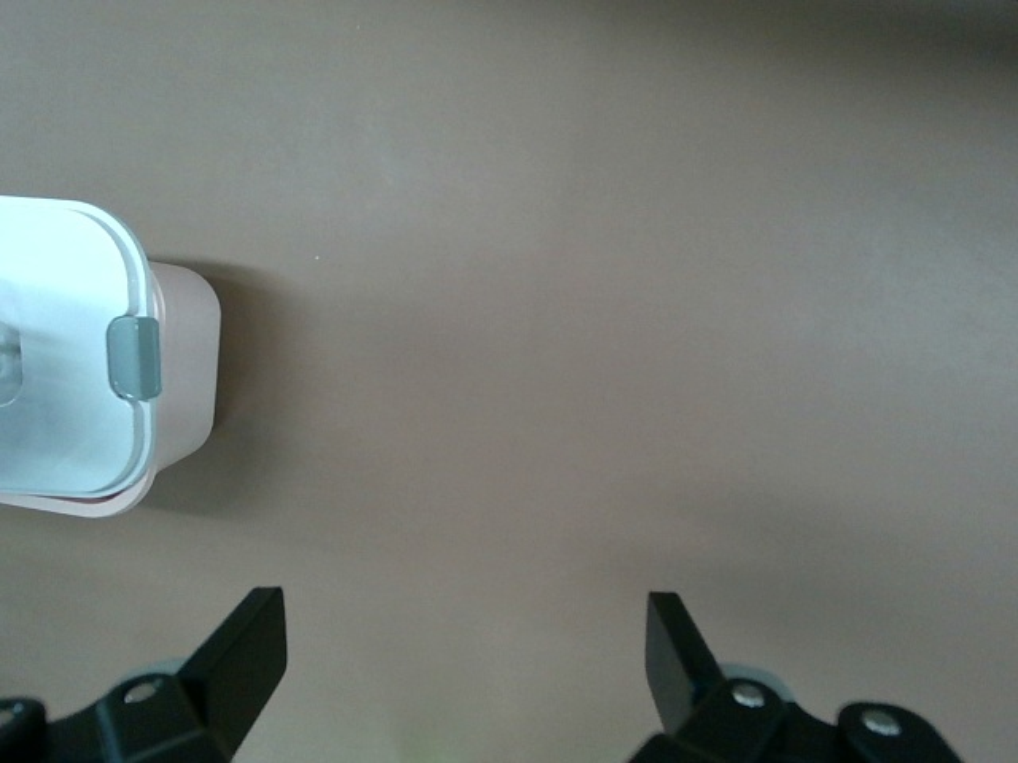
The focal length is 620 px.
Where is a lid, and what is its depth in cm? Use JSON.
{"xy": [80, 329], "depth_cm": 47.9}
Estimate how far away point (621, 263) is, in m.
0.591
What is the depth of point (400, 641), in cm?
66.9
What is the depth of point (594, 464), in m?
0.621
